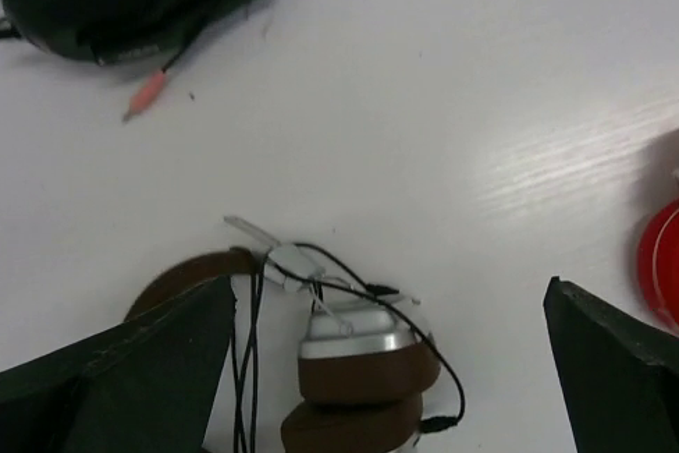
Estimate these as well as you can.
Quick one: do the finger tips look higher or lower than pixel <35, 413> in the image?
higher
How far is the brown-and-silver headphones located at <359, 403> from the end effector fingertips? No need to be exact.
0.14 m
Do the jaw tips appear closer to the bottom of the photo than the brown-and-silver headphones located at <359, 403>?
no
